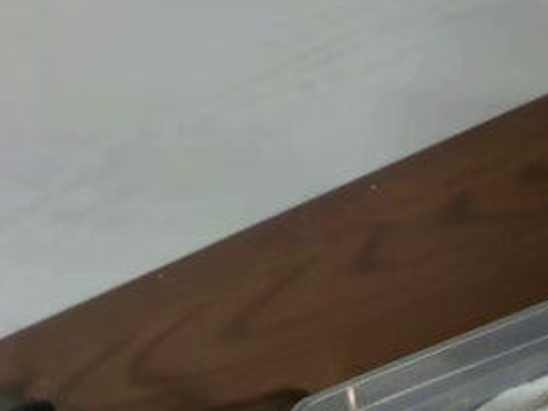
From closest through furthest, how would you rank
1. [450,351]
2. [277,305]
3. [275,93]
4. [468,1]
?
1. [450,351]
2. [468,1]
3. [275,93]
4. [277,305]

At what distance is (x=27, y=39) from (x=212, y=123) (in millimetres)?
150

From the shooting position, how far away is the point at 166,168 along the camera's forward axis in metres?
0.604

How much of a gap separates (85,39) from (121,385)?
0.326m

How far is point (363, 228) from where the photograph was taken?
1.978ft

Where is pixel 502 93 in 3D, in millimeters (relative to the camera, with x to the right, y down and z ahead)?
(209, -102, 573)

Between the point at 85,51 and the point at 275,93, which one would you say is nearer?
the point at 85,51

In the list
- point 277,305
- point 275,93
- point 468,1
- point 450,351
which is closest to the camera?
point 450,351

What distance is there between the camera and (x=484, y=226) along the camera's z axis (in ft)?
1.768

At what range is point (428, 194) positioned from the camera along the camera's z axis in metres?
0.587

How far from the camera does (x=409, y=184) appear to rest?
60.4 cm

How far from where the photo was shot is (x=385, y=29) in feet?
1.686

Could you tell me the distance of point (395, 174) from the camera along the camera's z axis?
2.029ft

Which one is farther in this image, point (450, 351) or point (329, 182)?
point (329, 182)

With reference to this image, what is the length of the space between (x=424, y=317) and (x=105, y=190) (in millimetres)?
305

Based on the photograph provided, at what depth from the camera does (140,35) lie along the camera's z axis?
50.2 cm

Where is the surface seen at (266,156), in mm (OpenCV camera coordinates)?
(-3, -45, 605)

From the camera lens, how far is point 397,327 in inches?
20.85

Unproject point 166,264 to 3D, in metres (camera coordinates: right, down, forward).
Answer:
(-0.108, 0.062, 0.706)

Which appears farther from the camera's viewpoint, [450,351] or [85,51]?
[85,51]

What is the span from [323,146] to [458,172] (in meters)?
0.126

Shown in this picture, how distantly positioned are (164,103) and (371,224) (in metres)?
0.210

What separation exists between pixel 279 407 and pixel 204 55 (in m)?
0.290
